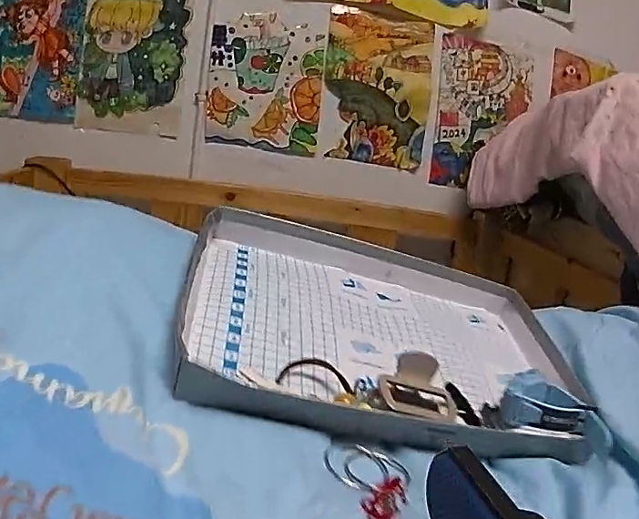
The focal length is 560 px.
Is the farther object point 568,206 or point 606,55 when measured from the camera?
point 606,55

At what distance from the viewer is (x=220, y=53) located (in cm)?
121.8

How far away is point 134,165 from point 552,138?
2.977ft

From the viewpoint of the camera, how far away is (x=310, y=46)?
123.7 cm

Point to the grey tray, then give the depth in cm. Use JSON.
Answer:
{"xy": [205, 313], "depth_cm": 43.1}

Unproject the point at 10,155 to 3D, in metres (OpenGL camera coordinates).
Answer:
(-0.741, 0.268, -1.208)

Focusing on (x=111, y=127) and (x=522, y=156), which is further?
(x=111, y=127)

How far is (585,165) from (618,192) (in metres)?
0.07

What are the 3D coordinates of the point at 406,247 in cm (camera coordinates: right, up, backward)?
(20.8, 3.0, -133.0)

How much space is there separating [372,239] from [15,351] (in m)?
1.06

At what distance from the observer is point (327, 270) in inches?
22.36

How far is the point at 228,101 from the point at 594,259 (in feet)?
2.78

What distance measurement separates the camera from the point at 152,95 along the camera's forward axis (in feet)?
4.00

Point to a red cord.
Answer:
(381, 507)

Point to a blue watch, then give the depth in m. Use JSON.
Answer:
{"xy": [542, 400], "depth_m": 0.429}

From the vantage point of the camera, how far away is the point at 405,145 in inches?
51.68

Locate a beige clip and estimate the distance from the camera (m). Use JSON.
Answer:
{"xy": [414, 391], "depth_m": 0.388}

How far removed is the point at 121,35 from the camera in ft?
3.87

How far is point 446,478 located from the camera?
0.342ft

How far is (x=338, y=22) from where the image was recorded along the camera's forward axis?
123.1cm

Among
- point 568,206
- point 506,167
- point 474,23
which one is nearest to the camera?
point 568,206
